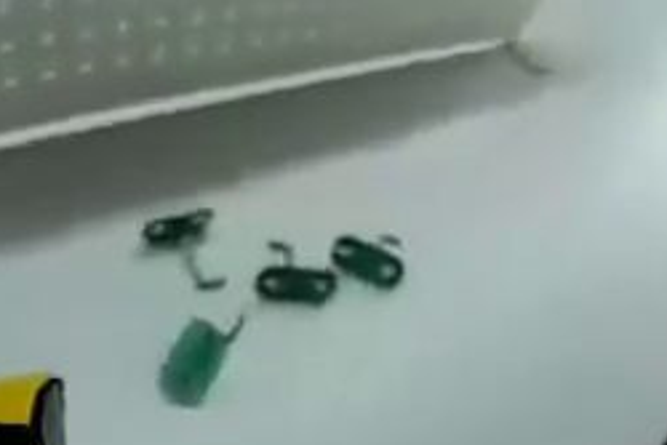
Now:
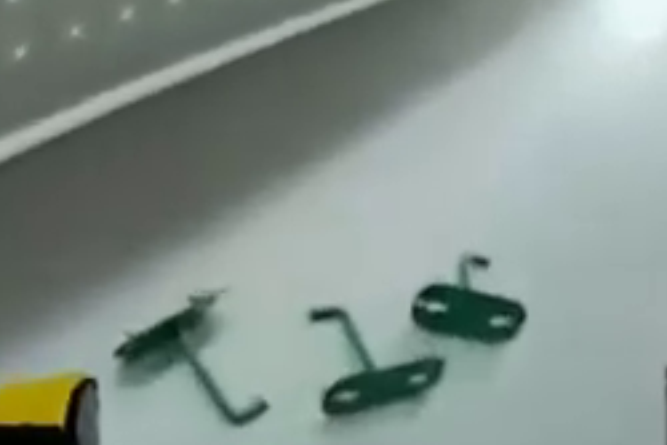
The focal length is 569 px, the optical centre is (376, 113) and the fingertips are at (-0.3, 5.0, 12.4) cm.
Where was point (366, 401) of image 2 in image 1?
[284, 293]
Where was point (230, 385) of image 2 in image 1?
[205, 267]
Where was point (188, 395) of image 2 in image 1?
[178, 268]
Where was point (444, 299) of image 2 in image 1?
[350, 247]
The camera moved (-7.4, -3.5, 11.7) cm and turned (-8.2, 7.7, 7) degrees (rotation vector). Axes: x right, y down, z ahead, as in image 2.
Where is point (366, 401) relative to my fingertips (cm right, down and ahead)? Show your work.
Same point in image 1: (284, 293)
Lens distortion: too large to triangulate
Depth by eye ≈ 17.0 cm
Right of the camera ≈ -0.3 cm
Down from the camera ≈ 9.5 cm
From the fingertips = (right, down, depth) − fingertips = (-0.3, 9.5, 17.0) − (-0.3, 5.0, 12.4) = (0.0, 4.5, 4.6) cm
Between the fingers? no
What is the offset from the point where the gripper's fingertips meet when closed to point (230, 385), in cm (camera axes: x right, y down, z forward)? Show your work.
Same point in image 1: (205, 267)
Lens distortion: too large to triangulate
Depth by eye ≈ 17.0 cm
Right of the camera ≈ -4.9 cm
Down from the camera ≈ 9.1 cm
From the fingertips = (right, down, depth) − fingertips = (-4.9, 9.1, 17.0) − (-0.3, 5.0, 12.4) = (-4.6, 4.1, 4.6) cm
Between the fingers? no
